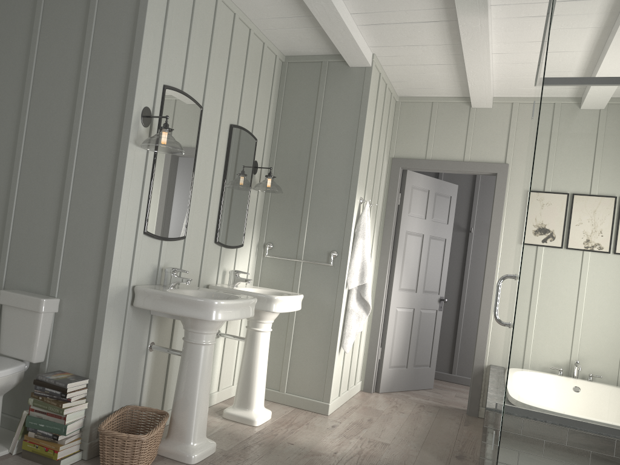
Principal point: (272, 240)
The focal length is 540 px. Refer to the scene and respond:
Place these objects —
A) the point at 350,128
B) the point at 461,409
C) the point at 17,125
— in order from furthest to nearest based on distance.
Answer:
1. the point at 461,409
2. the point at 350,128
3. the point at 17,125

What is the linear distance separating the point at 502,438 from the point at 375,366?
3.08 m

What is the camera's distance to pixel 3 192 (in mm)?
3098

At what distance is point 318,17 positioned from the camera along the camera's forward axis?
133 inches

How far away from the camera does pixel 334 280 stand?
162 inches

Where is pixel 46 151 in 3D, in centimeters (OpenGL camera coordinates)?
(-126, 50, -299)

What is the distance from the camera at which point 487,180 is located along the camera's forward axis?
5921 mm

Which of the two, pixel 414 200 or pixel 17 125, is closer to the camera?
pixel 17 125

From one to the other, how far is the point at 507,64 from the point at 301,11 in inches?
63.9

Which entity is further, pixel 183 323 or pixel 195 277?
pixel 195 277

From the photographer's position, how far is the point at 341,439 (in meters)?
3.55

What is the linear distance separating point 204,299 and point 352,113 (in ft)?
7.07

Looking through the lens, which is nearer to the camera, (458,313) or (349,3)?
(349,3)

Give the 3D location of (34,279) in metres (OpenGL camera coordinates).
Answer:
(-1.32, -0.21, -2.96)

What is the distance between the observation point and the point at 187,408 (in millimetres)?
2917

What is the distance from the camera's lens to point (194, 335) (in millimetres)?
2934

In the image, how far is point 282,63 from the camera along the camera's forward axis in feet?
14.4

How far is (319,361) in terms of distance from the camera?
4.11 meters

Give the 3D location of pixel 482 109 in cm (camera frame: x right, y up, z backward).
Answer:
(186, 117, -475)

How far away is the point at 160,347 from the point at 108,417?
1.59ft

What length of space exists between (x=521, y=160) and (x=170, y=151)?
10.4 ft

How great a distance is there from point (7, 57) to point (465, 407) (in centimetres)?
456

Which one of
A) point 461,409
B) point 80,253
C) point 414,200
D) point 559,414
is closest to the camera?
point 559,414
